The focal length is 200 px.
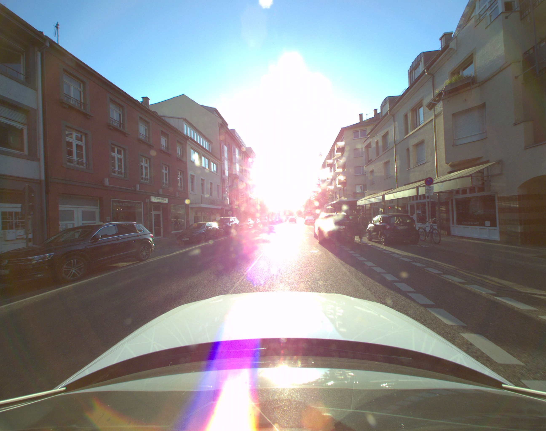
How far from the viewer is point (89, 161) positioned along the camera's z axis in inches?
435

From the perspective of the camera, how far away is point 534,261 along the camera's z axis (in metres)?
5.92

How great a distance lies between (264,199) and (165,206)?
2319 centimetres

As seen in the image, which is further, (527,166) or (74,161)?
(74,161)

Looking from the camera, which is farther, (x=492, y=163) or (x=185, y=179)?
(x=185, y=179)

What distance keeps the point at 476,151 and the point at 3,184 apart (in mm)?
20271

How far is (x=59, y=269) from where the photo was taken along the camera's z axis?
216 inches

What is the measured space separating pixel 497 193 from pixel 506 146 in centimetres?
202

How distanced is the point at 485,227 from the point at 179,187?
22.2 m

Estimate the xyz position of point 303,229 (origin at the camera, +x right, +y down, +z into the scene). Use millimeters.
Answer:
(2859, 1605, 21563)

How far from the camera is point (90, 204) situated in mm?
11224

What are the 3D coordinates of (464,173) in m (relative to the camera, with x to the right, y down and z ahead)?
(8.76, -1.86, 9.53)

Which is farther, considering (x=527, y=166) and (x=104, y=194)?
(x=104, y=194)

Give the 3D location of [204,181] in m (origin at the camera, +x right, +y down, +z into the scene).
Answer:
(-8.86, -3.93, 25.03)

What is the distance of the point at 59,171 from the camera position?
9.54 meters

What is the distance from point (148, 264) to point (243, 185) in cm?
3688

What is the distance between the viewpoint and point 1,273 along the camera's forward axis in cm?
472

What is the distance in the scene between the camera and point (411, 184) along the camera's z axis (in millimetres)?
15838

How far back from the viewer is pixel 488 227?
9.96 meters

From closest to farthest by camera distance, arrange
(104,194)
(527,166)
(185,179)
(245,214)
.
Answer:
1. (527,166)
2. (104,194)
3. (185,179)
4. (245,214)

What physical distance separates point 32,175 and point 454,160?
19.6m

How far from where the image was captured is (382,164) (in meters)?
21.0

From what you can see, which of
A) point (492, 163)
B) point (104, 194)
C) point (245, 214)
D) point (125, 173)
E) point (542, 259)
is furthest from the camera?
point (245, 214)
